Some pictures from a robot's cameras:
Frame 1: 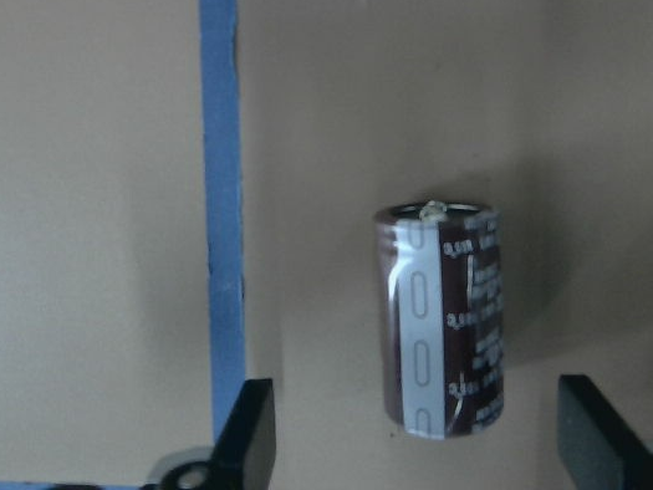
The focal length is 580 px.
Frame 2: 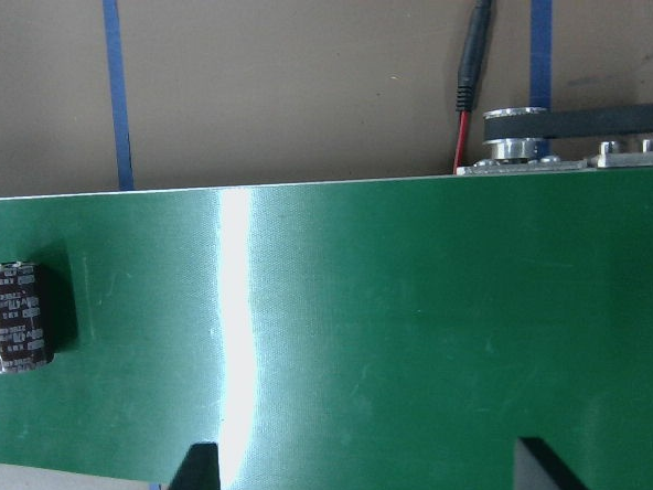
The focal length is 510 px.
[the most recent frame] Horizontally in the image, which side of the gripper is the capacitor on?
left

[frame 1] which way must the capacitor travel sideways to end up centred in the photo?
left

